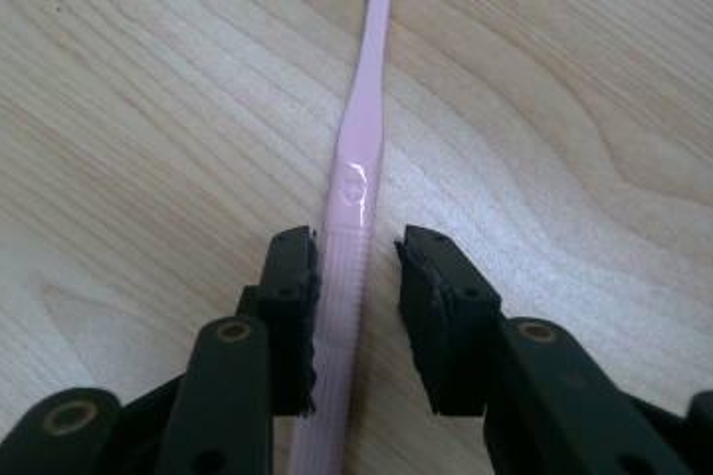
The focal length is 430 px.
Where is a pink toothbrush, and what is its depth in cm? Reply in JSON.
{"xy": [315, 456], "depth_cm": 9.7}
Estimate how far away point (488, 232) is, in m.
0.114
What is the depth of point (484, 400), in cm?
7.6
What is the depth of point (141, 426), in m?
0.061
